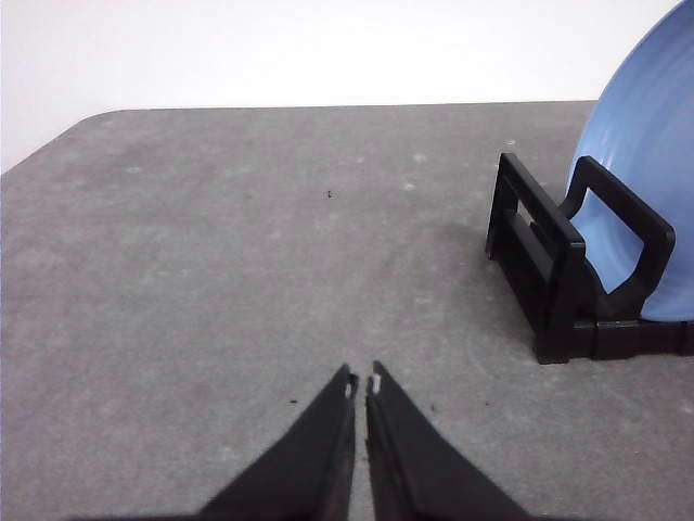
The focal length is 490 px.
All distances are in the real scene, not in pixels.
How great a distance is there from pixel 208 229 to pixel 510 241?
0.245m

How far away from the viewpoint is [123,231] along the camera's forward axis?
0.417 m

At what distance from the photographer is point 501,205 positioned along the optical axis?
0.350 meters

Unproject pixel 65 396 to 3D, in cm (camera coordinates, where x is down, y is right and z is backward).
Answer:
(7.4, -16.0, -26.8)

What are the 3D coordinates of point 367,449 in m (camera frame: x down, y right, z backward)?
(0.090, 0.003, -0.233)

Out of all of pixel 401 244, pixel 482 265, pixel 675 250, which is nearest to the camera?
pixel 675 250

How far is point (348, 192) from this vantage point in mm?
471

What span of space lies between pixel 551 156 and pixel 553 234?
1.008 ft

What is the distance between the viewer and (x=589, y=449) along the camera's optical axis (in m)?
0.234

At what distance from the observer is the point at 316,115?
2.222ft

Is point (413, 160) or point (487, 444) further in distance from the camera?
point (413, 160)

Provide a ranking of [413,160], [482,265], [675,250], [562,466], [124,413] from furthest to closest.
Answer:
[413,160]
[482,265]
[675,250]
[124,413]
[562,466]

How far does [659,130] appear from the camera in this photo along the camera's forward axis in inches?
13.27

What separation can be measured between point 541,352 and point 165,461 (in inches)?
8.02

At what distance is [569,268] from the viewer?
24.8cm

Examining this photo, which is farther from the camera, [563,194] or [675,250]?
[563,194]

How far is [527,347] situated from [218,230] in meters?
0.262

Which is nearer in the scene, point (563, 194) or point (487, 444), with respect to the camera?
point (487, 444)

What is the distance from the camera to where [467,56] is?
0.659 metres

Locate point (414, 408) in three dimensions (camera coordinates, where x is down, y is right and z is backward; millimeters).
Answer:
(31, 11, -102)

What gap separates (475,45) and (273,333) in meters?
0.518

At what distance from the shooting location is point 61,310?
33.0cm

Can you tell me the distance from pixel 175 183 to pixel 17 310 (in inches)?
7.97
